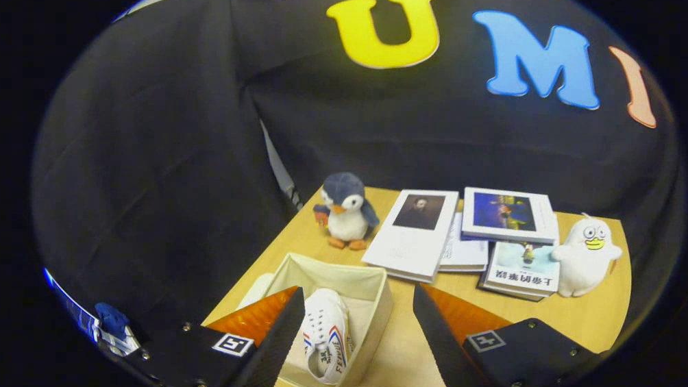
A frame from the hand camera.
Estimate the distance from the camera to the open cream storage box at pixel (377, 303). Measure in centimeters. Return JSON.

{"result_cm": 28.5}

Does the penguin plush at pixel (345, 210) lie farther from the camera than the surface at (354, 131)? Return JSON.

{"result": false}

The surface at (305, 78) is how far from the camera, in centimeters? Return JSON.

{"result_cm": 73.1}

